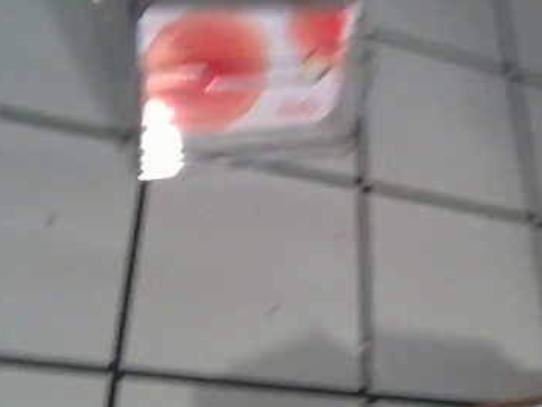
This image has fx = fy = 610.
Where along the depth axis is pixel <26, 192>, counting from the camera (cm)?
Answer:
24.1
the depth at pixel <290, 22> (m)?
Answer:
0.249
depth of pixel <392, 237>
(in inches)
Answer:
11.0
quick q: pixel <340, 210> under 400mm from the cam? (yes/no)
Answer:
Yes.
